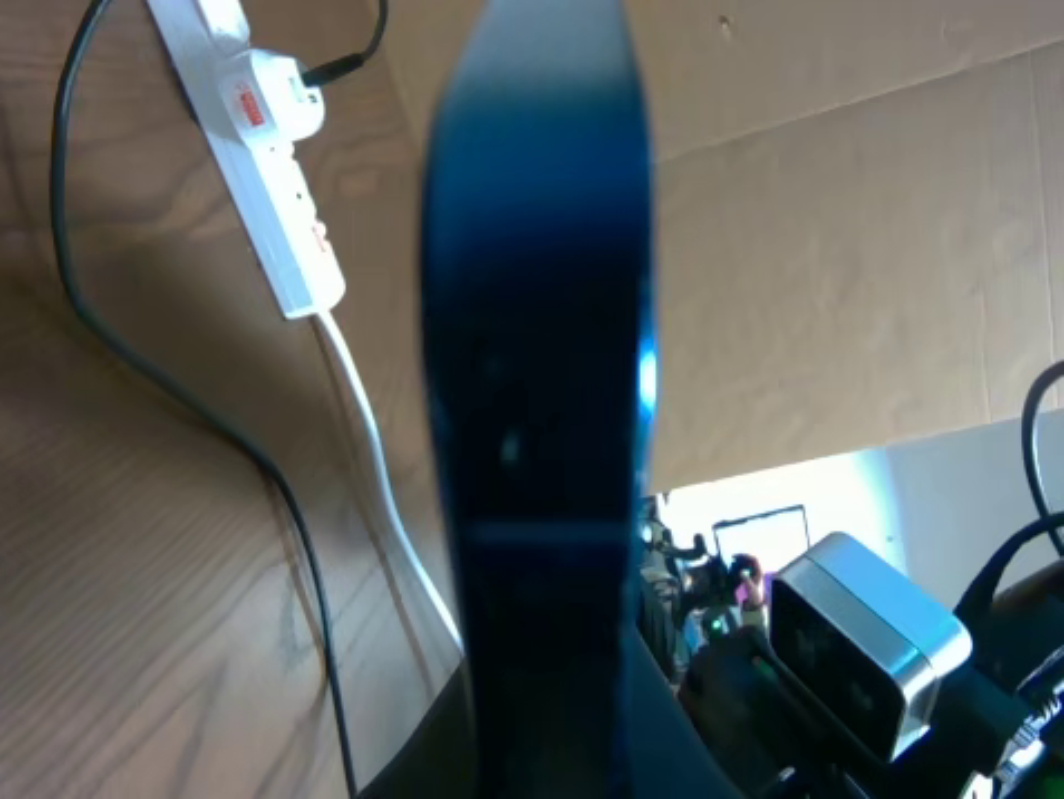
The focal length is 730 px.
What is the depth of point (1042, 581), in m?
0.233
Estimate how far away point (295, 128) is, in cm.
41.3
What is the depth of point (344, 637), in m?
0.444
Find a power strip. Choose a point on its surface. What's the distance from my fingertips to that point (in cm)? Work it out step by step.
Where the fingertips would meet: pixel (563, 654), depth ≈ 9.5 cm
Power strip: pixel (259, 110), depth ≈ 39.4 cm
Ahead = object depth − fingertip depth = 39.4 − 9.5 = 29.9 cm
Right of the fingertips ≈ -16.9 cm
Down from the fingertips ≈ -19.1 cm
Straight-line distance = √(ahead² + right² + down²) = √(29.9² + (-16.9)² + (-19.1)²) = 39.3 cm
